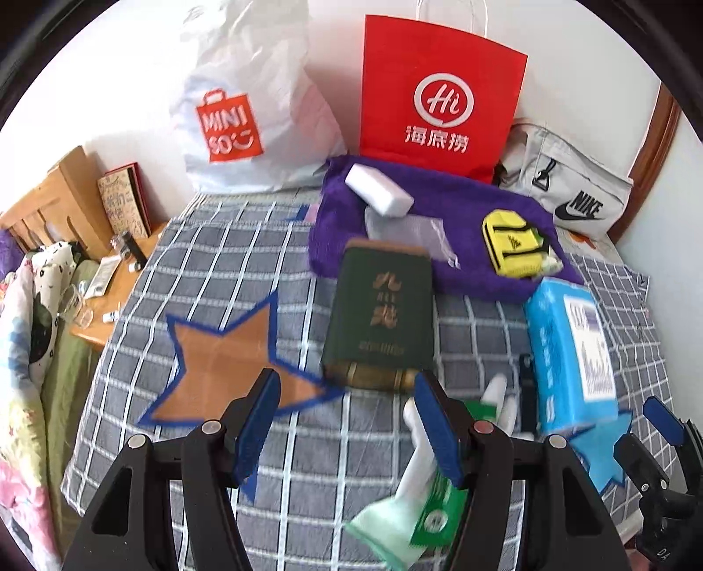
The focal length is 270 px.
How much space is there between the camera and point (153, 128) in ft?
1.273

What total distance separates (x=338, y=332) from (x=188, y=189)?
1.983 ft

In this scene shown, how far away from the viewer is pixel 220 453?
0.065 meters

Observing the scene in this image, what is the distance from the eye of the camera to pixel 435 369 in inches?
9.35

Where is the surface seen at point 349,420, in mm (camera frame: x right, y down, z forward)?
(2, 95, 210)

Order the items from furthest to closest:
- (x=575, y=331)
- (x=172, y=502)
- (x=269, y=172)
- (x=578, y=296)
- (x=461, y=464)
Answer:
(x=269, y=172), (x=578, y=296), (x=575, y=331), (x=172, y=502), (x=461, y=464)

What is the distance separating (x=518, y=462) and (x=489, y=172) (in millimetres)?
438

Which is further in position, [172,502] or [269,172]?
[269,172]

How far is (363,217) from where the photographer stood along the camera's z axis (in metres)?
0.323

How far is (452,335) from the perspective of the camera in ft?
0.841

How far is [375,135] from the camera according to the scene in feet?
1.123

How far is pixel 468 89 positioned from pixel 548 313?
306mm

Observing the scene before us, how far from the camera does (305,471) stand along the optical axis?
0.183 metres

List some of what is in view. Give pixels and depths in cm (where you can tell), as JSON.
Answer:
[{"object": "clear packet", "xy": [408, 230]}, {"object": "orange star", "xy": [228, 360], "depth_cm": 23.1}, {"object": "white sponge block", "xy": [379, 190], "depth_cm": 30.7}, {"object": "purple towel", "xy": [474, 206], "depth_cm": 37.1}, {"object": "checked bedspread", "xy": [272, 246], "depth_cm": 31.1}, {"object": "dark green box", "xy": [379, 316], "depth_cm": 19.4}]

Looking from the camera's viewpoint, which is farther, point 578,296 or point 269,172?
point 269,172

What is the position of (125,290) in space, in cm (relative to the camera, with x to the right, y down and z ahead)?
(-51.3, -3.3, 47.1)

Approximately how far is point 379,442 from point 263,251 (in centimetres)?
24.0

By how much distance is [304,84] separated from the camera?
23.9cm
